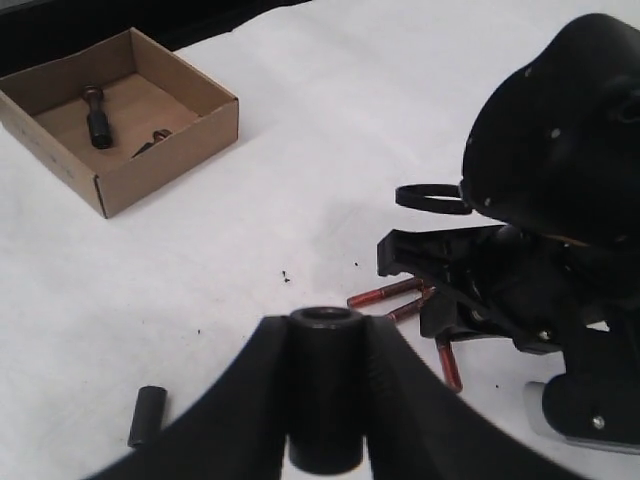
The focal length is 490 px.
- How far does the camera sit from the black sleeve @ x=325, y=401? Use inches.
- From the viewpoint of this photo, the black sleeve @ x=325, y=401 is 4.2 inches away.
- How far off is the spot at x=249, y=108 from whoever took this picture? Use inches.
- The estimated depth of the spot at x=249, y=108 from the camera is 20.4 inches.
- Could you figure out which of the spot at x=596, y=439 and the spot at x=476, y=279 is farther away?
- Looking at the spot at x=596, y=439 and the spot at x=476, y=279, the one further back is the spot at x=476, y=279.
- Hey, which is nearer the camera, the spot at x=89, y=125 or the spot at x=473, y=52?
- Of the spot at x=473, y=52 and the spot at x=89, y=125, the one nearer the lens is the spot at x=89, y=125.
